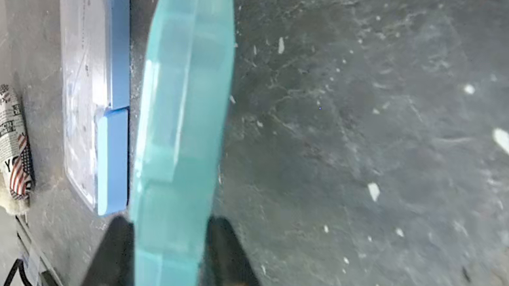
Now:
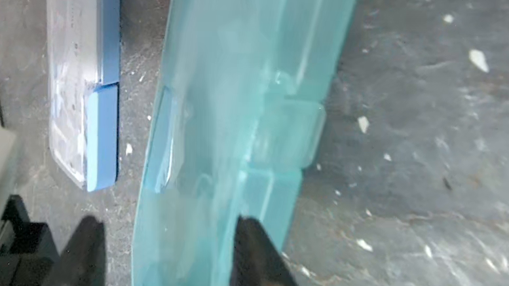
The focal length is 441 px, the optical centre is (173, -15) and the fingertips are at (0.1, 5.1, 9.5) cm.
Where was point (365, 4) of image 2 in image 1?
[374, 61]
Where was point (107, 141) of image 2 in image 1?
[117, 165]
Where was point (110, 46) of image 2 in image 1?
[119, 70]
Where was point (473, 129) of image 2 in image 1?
[497, 218]
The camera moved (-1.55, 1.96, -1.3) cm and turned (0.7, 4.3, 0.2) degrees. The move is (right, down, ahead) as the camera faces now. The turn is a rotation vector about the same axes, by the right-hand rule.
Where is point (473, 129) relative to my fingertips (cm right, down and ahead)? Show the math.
Same point in image 1: (497, 218)
Lens distortion: small
With the camera's turn undone = (497, 218) rotated by (-0.7, -4.3, -0.2) degrees = (451, 212)
Disparity in y = 212 − 129 = 83 px
Pixels from centre = 212 − (-15) = 227 px
Depth = (focal length × move down − pixels from centre × move ahead) / disparity = (441 × 1.96 − 227 × (-1.3)) / 83 = (864.36 − (-295.1)) / 83 = 1159.46 / 83 = 14.0 cm
Right of the camera ≈ 9.6 cm
Down from the camera ≈ 4.3 cm
Offset = (right, down, depth) − fingertips = (9.6, 4.3, 14.0) − (0.1, 5.1, 9.5) = (9.5, -0.8, 4.5) cm
Would the fingertips close on that exact spot? no
